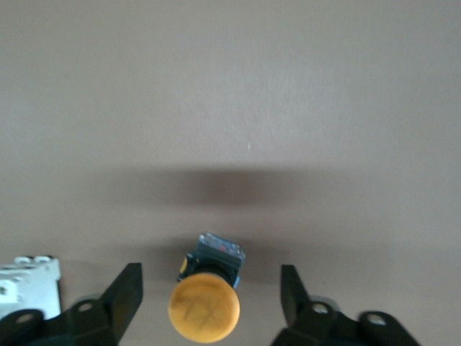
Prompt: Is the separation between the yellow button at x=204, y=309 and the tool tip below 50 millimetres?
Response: yes

